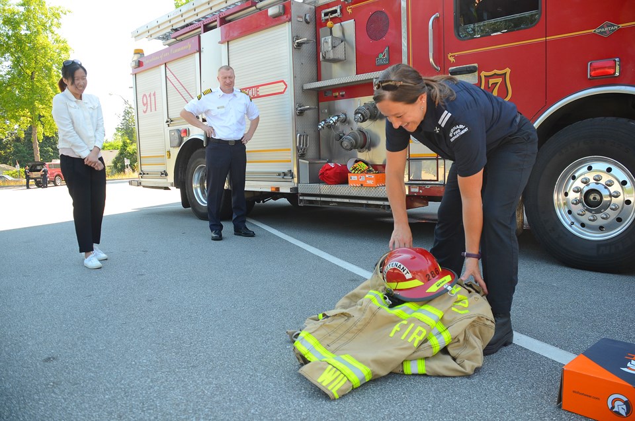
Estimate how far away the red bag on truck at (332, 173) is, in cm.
617.2
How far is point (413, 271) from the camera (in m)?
2.598
